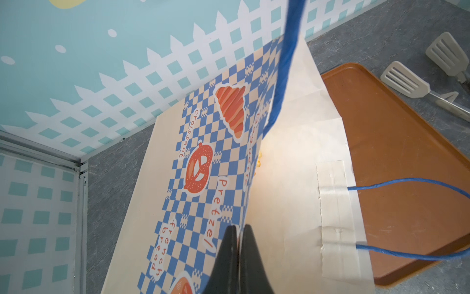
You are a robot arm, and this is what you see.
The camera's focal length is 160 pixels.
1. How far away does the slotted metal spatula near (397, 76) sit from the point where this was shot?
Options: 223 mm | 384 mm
384 mm
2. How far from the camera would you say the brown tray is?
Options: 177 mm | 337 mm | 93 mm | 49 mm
337 mm
